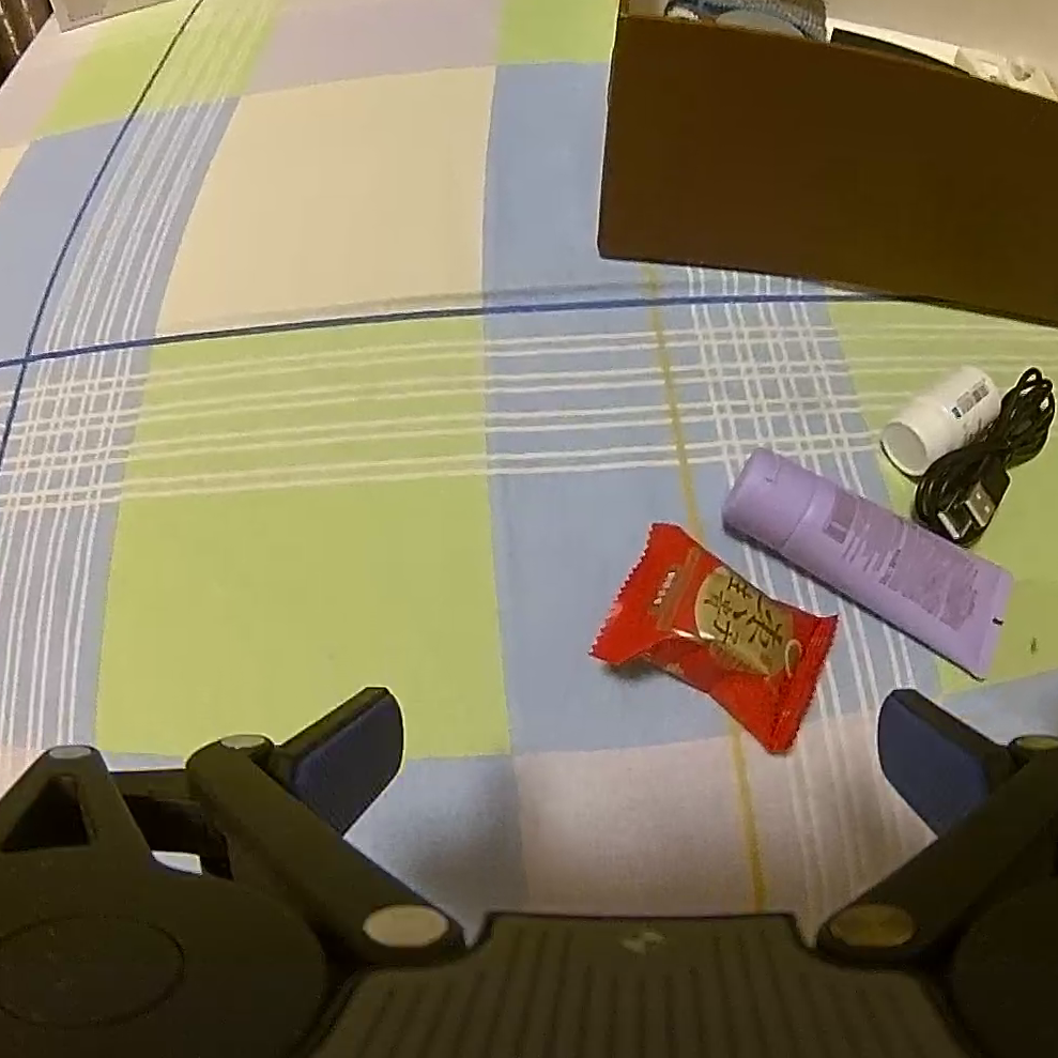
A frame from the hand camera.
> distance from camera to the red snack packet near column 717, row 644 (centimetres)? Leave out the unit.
22.7
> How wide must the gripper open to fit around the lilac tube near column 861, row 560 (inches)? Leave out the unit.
1.3
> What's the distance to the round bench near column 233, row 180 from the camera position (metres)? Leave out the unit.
0.332
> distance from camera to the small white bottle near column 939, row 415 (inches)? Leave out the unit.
11.0
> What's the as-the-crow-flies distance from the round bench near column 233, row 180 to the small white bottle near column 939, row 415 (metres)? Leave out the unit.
0.339
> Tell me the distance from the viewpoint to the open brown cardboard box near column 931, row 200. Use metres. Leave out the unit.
0.281
